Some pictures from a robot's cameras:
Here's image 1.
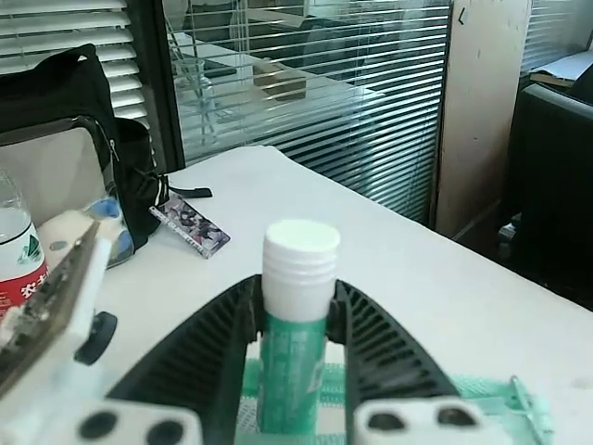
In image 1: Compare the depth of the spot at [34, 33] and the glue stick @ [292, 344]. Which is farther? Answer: the spot at [34, 33]
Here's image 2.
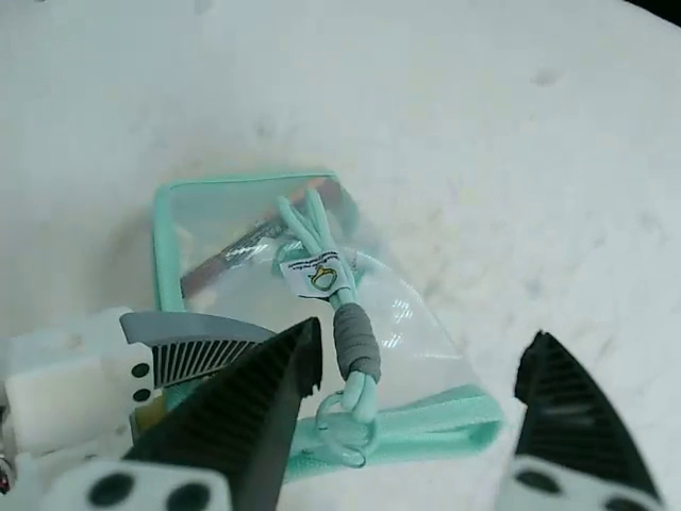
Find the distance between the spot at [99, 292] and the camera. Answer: 317 mm
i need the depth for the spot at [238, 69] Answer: 354 mm
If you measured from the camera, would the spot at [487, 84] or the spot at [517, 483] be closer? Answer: the spot at [517, 483]
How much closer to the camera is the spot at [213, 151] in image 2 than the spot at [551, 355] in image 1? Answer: 59 mm
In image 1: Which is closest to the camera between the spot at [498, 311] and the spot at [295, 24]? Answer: the spot at [498, 311]
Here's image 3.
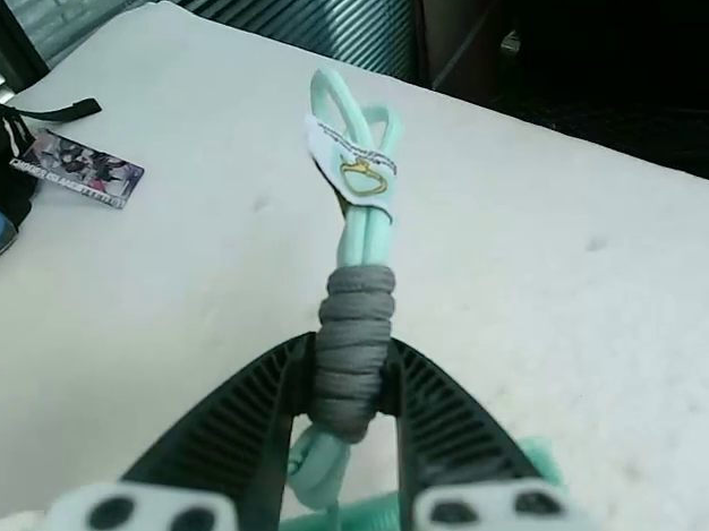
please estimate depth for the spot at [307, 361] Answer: 131 mm
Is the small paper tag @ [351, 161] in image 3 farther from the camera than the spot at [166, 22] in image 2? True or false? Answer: false
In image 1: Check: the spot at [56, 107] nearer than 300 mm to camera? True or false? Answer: false
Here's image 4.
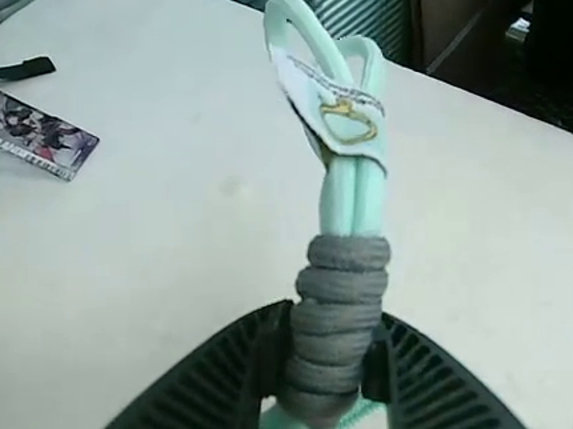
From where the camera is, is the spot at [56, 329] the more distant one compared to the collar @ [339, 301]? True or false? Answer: true
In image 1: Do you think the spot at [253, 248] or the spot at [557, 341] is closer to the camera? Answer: the spot at [557, 341]
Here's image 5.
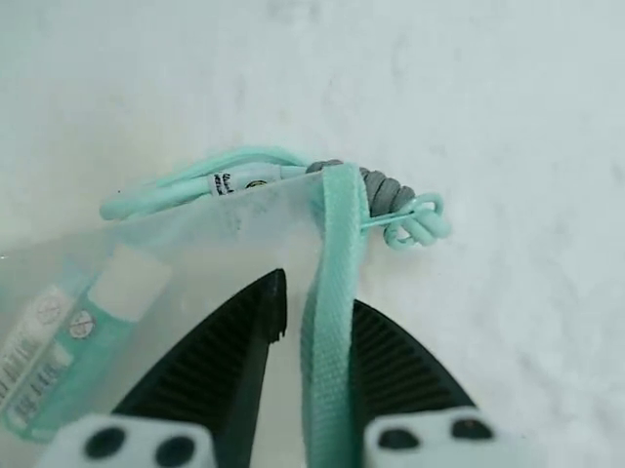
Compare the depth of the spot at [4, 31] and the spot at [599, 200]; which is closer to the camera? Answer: the spot at [599, 200]
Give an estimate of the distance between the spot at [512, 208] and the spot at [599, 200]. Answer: 32 mm
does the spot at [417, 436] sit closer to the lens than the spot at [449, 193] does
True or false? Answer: true
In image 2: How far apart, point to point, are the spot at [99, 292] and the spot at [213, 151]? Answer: 121 mm
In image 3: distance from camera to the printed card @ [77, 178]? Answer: 446 mm
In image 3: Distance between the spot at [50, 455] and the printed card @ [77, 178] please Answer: 230 mm
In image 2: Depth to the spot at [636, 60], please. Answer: 356 mm
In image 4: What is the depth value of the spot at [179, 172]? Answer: 491 mm
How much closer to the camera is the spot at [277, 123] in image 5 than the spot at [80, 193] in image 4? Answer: 304 mm
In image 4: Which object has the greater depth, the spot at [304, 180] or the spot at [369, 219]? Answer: the spot at [304, 180]
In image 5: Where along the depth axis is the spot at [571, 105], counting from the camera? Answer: 172 mm
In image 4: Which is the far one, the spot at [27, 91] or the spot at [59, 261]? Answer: the spot at [27, 91]
